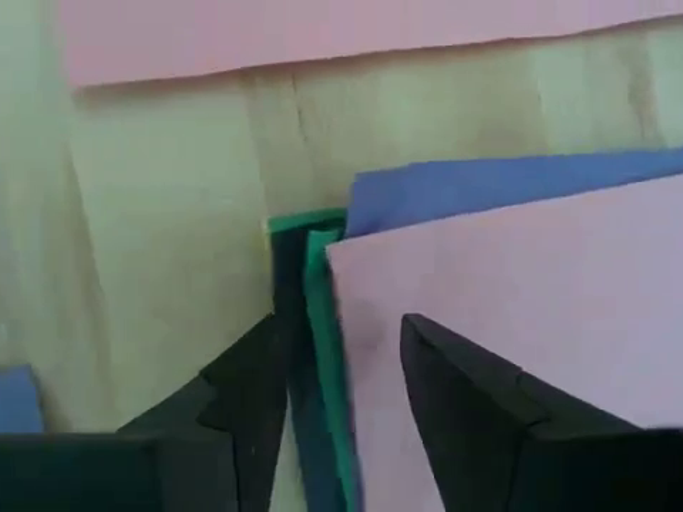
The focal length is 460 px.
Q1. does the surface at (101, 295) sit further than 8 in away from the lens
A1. no

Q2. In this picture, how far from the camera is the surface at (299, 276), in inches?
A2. 4.7 in

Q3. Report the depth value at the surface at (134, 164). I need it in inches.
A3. 4.4 in

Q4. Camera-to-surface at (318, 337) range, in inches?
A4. 4.7 in

